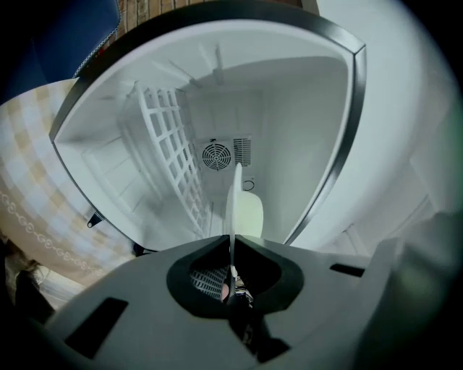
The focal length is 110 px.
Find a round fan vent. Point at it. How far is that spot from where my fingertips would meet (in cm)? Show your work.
Where the fingertips would meet: at (238, 232), depth ≈ 11.0 cm
Round fan vent: at (215, 155), depth ≈ 29.0 cm
Ahead = object depth - fingertip depth = 29.0 - 11.0 = 18.0 cm
Right of the fingertips ≈ -5.0 cm
Down from the fingertips ≈ -12.9 cm
Distance = √(ahead² + right² + down²) = √(18.0² + (-5.0)² + (-12.9)²) = 22.7 cm
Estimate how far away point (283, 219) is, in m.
0.21
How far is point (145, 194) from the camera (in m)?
0.31
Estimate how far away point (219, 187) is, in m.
0.37
